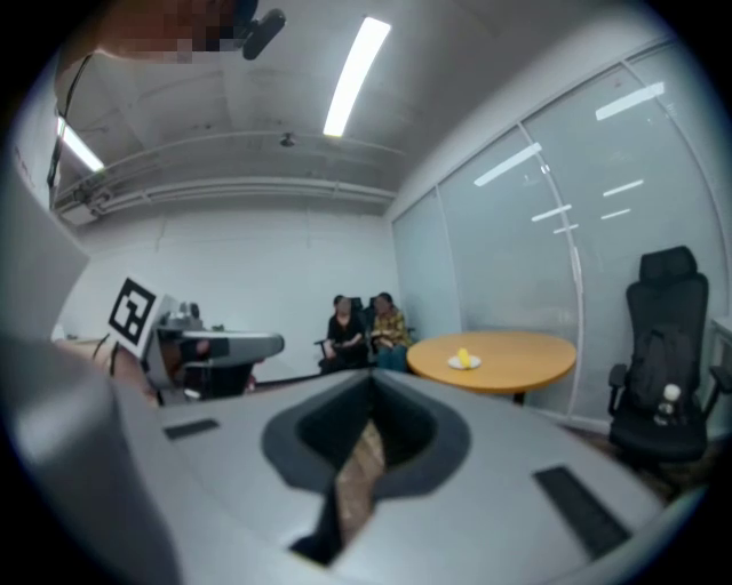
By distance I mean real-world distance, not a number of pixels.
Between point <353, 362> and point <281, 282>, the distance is 1.52 metres.
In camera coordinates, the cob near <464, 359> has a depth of 0.73 metres.
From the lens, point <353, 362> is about 1.83 metres away.
